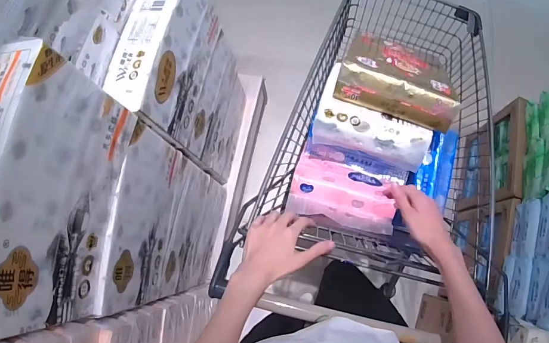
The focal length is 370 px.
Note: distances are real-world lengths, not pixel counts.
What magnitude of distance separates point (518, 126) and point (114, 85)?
3.805 ft

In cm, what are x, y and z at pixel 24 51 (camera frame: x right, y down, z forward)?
(-27.9, -15.0, 32.8)

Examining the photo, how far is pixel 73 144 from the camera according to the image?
0.425 meters

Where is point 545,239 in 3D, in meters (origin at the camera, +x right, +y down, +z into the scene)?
(0.718, 0.148, 0.767)

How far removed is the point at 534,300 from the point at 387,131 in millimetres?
595

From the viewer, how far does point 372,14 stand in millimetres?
990

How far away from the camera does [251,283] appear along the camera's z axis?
1.622 ft

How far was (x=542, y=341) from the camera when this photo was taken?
609 millimetres

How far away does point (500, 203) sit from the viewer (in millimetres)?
1032

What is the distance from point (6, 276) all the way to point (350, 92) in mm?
691

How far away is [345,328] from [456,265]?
7.34 inches

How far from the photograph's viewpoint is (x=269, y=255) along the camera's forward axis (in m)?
0.526

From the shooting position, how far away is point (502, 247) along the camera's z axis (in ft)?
3.177

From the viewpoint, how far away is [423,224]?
1.741 feet

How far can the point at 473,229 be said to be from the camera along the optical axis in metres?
1.241

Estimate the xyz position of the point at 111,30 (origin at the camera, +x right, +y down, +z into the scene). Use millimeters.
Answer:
(-293, -267, 588)
